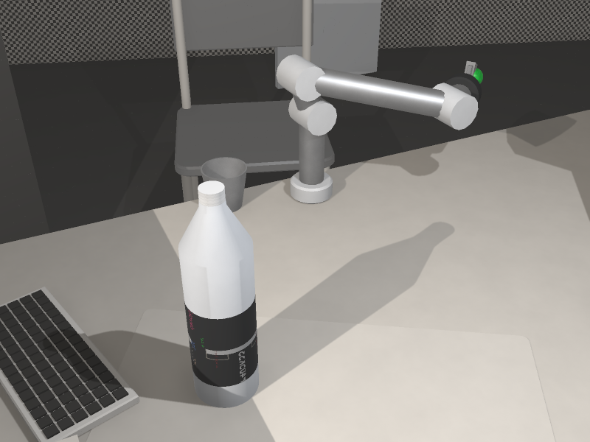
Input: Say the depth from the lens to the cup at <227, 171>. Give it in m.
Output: 1.31
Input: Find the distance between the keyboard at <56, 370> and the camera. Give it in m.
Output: 0.93
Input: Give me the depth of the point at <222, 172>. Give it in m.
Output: 1.31
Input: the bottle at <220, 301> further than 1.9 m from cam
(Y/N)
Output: N
